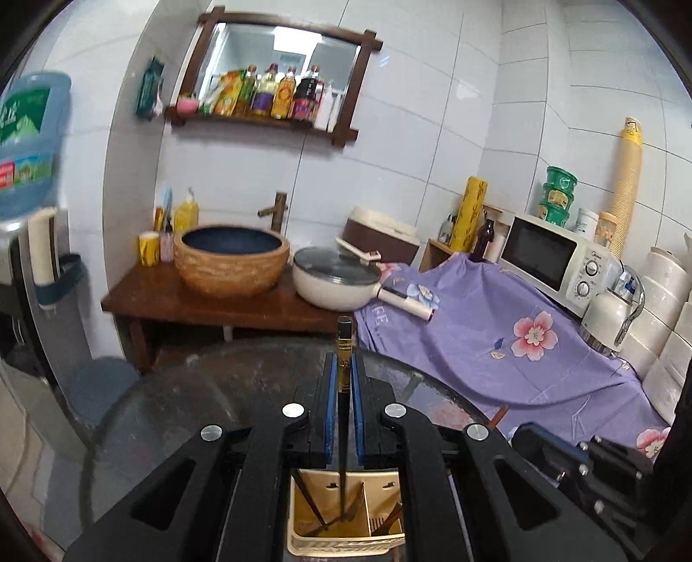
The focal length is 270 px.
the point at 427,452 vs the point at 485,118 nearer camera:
The point at 427,452.
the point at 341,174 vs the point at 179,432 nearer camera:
The point at 179,432.
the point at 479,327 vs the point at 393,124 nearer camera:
The point at 479,327.
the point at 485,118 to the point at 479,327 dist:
1.113 metres.
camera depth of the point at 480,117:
1.045 metres.
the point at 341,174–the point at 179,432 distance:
1.044 metres.
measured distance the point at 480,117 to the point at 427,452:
1.538 metres.
